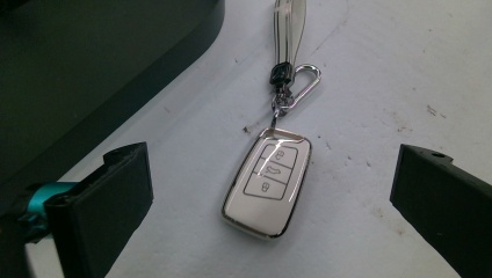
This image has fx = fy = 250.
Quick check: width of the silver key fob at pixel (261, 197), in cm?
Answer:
Around 3.8 cm.
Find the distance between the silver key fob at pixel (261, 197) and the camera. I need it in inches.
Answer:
Around 5.7 in.
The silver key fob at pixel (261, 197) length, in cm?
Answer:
Around 7.0 cm.
